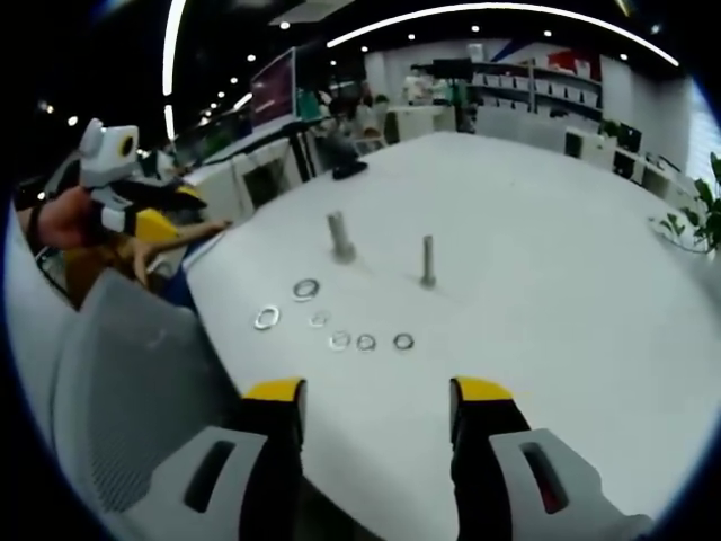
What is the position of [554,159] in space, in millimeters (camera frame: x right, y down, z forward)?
(657, -410, 579)

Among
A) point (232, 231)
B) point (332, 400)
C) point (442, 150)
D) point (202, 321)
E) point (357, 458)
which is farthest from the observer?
point (442, 150)

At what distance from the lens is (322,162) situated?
1975mm

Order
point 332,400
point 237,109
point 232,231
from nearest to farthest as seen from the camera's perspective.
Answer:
point 332,400 < point 232,231 < point 237,109

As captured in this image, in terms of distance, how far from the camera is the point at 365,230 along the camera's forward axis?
0.365 metres

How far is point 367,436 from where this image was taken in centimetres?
15.2

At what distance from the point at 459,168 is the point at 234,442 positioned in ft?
2.091

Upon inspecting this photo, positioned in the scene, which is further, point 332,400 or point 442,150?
point 442,150

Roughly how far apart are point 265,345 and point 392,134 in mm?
3224

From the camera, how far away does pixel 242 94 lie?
312.4 centimetres

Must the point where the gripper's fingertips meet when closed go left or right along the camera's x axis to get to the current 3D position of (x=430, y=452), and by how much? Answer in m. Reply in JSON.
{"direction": "right", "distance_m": 0.041}

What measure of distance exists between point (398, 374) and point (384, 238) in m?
0.205

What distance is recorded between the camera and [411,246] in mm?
317

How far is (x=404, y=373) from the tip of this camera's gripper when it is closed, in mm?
71

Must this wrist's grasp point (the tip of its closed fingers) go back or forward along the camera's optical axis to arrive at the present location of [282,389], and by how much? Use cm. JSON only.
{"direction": "back", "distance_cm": 3.5}

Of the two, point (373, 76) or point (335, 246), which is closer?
point (335, 246)

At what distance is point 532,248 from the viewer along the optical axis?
0.894ft

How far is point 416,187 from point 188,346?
0.482m

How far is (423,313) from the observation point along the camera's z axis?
0.759 feet

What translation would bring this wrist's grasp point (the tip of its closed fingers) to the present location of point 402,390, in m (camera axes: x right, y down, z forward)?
(0.023, 0.031, 0.051)

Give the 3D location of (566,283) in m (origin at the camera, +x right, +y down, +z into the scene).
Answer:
(0.239, 0.010, 0.217)

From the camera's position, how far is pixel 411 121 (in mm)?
2611

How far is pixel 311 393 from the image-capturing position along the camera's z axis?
18.5 centimetres

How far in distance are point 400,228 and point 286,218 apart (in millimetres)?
242

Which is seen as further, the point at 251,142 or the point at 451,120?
the point at 451,120

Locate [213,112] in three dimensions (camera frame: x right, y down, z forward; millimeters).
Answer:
(-2988, -3138, 3043)

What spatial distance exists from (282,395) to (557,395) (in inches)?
8.17
